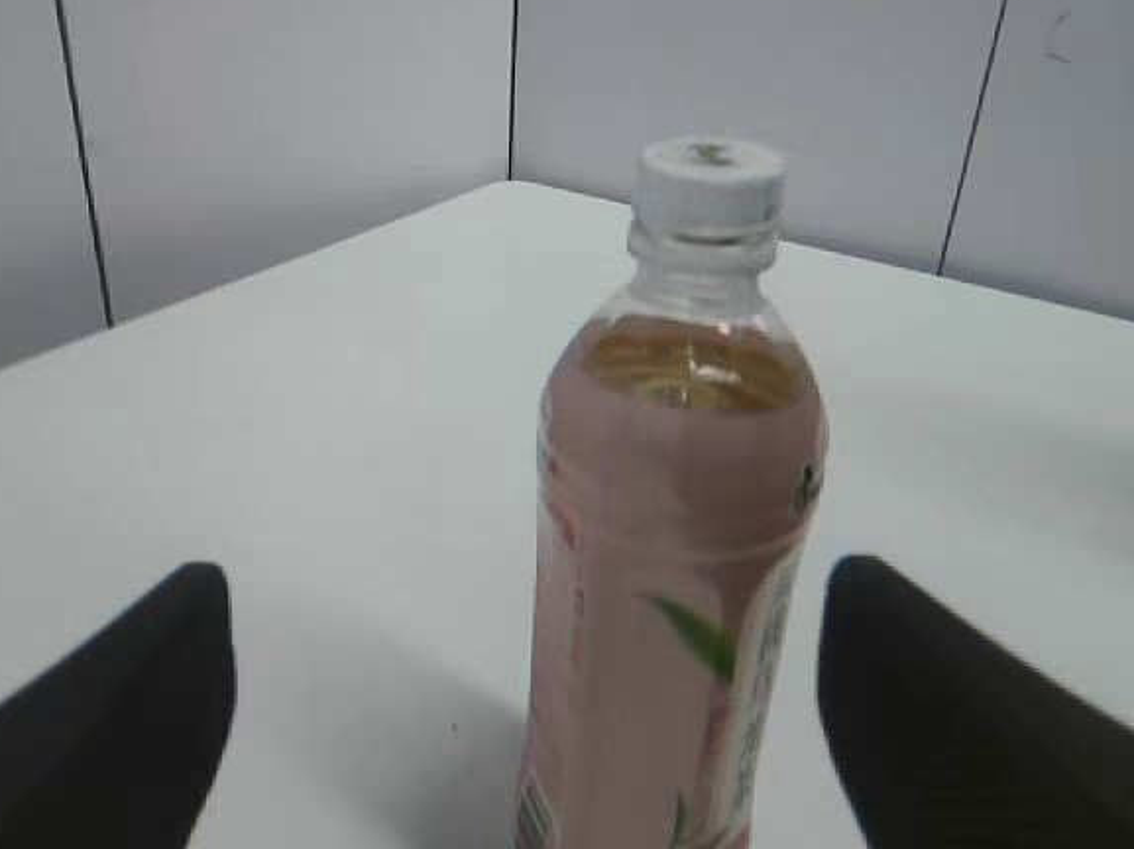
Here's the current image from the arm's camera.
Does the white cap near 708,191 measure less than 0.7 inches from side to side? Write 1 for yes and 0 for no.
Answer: 0
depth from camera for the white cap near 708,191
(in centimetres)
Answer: I'd estimate 18.3 centimetres.
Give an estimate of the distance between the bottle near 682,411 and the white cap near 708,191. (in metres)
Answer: About 0.043 metres, straight-line.
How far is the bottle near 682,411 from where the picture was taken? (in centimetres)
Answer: The depth is 19.1 centimetres.
